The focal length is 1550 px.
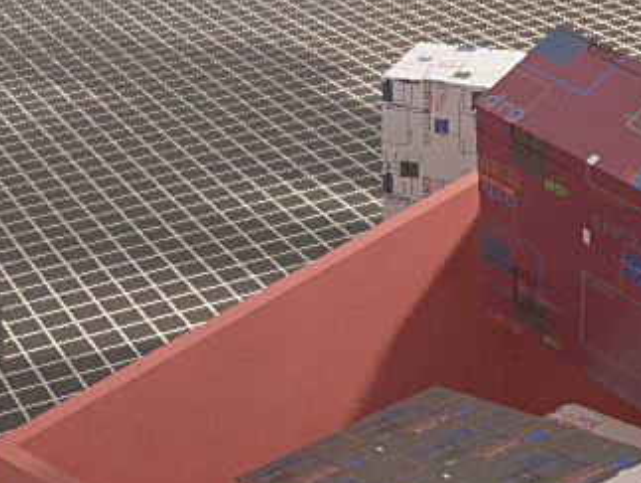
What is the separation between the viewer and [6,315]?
1.132 metres

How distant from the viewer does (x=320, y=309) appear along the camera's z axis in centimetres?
81.8

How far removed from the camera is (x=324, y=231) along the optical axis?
1240mm

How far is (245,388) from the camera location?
0.786 meters

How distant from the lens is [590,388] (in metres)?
0.949
